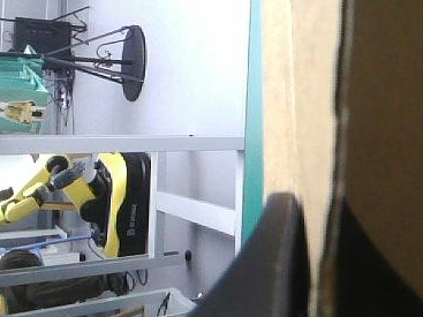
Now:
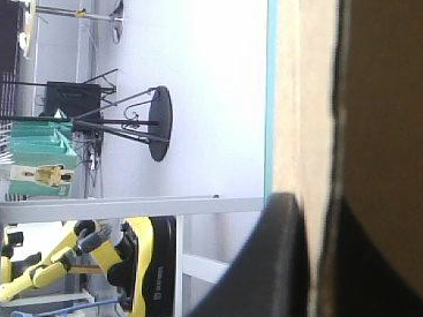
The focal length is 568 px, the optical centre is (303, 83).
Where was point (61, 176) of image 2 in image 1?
[32, 113]
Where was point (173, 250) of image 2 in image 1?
[147, 188]
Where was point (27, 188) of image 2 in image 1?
out of view
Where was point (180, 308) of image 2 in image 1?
[153, 243]
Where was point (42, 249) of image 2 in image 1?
[13, 184]
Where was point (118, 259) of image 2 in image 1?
[91, 196]
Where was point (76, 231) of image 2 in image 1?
[48, 167]
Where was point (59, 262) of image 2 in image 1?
[31, 197]
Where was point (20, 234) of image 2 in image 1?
out of view
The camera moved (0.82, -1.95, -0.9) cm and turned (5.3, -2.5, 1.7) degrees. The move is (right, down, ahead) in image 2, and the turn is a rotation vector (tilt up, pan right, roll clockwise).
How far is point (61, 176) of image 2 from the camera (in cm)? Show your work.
In image 1: (32, 113)
Lens distortion: small
Corrected for the turn = (32, 113) rotated by (-5.3, 2.5, -1.7) degrees = (61, 173)
Shift in y = 173 - 176 = -3 px, too small to triangulate
Estimated depth ≈ 357.7 cm
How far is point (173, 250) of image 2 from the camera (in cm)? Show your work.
In image 1: (147, 188)
Lens distortion: small
Corrected for the turn = (147, 188) rotated by (-5.3, 2.5, -1.7) degrees = (174, 246)
Shift in y = 246 - 250 = -4 px, too small to triangulate
Estimated depth ≈ 330.1 cm
